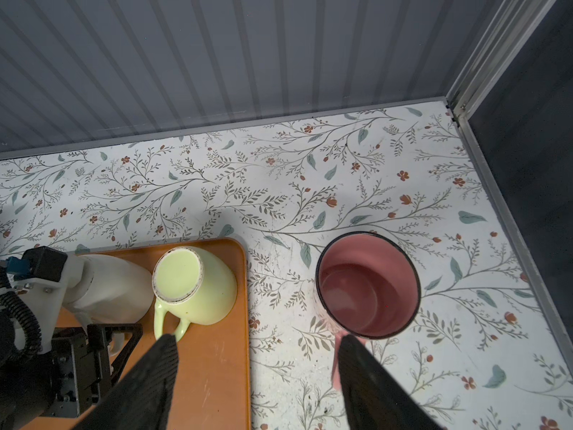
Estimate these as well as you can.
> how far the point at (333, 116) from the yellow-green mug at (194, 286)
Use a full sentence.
The distance separating the point at (333, 116) and the yellow-green mug at (194, 286) is roughly 0.374 metres.
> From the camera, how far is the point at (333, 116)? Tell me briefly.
The scene depth at the point at (333, 116) is 0.459 metres.
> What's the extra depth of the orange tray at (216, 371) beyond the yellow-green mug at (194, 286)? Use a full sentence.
The front-to-back separation from the yellow-green mug at (194, 286) back to the orange tray at (216, 371) is 0.057 metres.
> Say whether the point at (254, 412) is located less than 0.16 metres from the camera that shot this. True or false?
false
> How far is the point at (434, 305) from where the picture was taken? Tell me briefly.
The point at (434, 305) is at a depth of 0.321 metres.
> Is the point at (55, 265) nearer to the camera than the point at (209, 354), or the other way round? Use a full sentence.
Between the point at (55, 265) and the point at (209, 354), the nearer to the camera turns out to be the point at (55, 265).
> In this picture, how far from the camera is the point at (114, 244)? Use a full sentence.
The point at (114, 244) has a depth from the camera of 0.380 metres.
